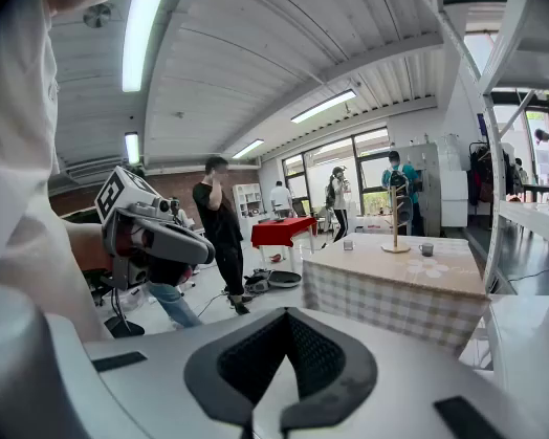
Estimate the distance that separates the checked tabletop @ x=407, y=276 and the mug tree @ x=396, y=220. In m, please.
0.3 m
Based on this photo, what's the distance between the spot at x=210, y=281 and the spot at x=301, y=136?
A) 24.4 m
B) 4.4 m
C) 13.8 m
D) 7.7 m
B
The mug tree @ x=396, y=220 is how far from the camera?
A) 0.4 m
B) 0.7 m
B
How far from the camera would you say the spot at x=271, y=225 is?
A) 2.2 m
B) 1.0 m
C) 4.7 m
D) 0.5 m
A
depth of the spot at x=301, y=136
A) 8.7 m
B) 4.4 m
B
